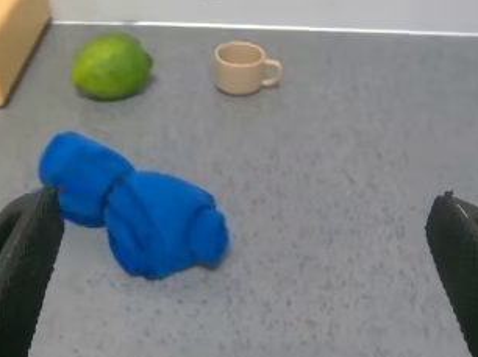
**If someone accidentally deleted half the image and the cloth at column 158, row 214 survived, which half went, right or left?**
Right

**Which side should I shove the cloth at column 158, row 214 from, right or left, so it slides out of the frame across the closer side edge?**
Right

